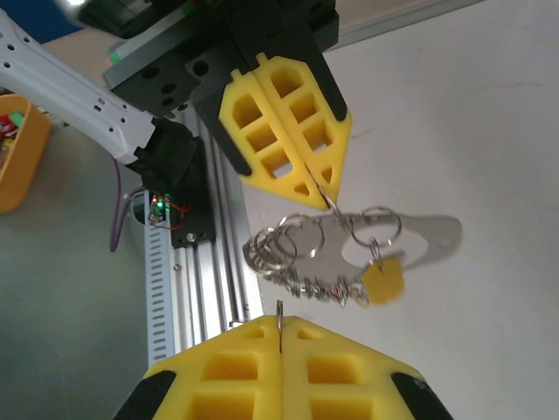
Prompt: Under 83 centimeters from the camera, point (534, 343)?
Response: yep

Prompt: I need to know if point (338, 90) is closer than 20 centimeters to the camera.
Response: yep

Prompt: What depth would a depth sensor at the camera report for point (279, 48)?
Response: 12.4 centimeters

